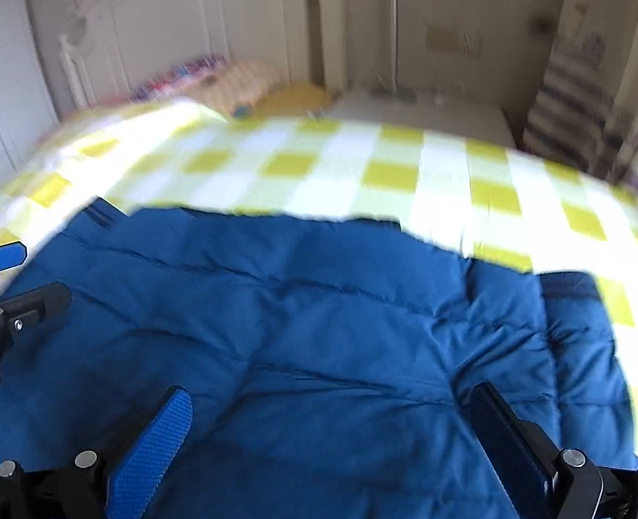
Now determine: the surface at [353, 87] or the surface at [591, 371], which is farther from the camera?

The surface at [353, 87]

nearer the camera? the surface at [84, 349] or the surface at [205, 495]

The surface at [205, 495]

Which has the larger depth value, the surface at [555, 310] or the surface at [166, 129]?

The surface at [166, 129]

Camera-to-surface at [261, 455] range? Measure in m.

About 0.113 m

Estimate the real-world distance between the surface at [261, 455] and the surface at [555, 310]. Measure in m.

About 0.180 m

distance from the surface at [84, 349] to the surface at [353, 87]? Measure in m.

About 1.094 m

